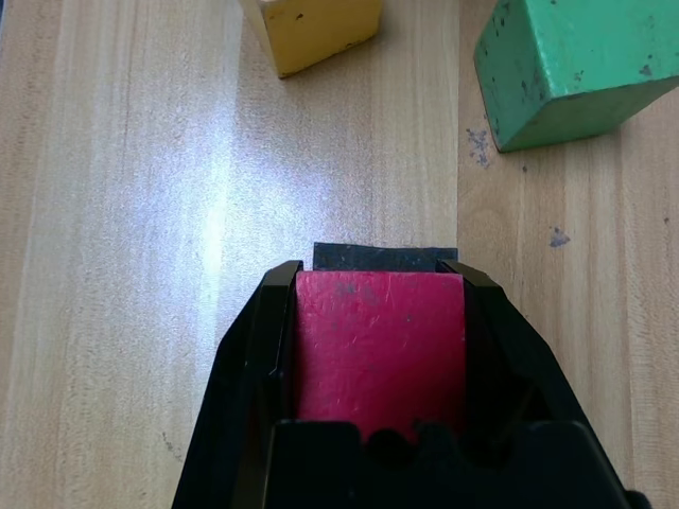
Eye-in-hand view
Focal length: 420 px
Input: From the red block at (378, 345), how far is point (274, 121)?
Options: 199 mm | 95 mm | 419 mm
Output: 95 mm
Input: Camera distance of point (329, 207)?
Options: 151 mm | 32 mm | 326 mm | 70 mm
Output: 151 mm
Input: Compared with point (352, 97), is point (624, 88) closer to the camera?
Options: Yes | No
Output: Yes
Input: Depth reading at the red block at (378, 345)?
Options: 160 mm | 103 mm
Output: 103 mm
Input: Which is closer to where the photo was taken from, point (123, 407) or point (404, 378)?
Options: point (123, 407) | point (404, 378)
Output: point (404, 378)
